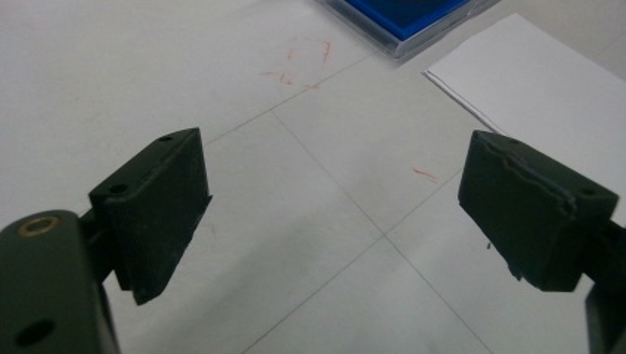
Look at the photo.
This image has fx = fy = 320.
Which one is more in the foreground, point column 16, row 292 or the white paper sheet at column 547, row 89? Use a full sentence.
Between point column 16, row 292 and the white paper sheet at column 547, row 89, the one closer to the camera is point column 16, row 292.
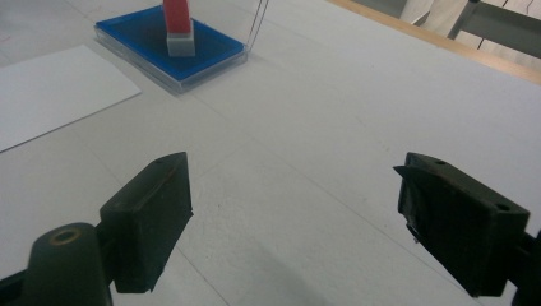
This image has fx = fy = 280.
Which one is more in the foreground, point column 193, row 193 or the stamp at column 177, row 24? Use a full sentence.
Between point column 193, row 193 and the stamp at column 177, row 24, the one closer to the camera is point column 193, row 193.
